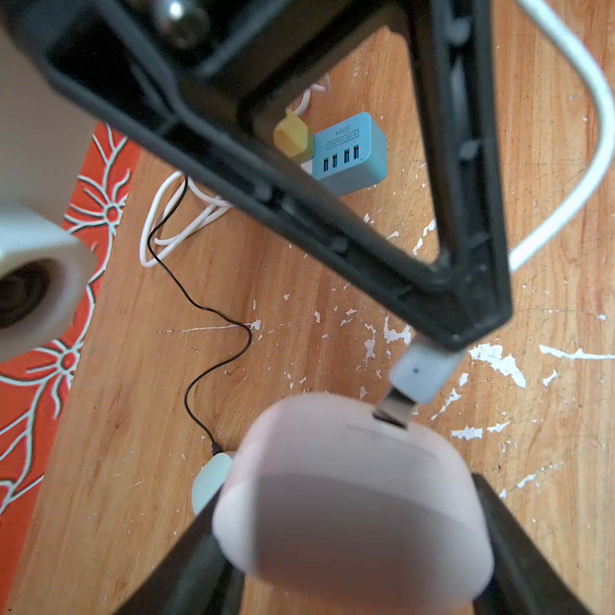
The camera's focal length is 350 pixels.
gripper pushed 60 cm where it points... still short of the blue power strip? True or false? False.
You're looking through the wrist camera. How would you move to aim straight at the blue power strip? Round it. 0 cm left; 6 cm up.
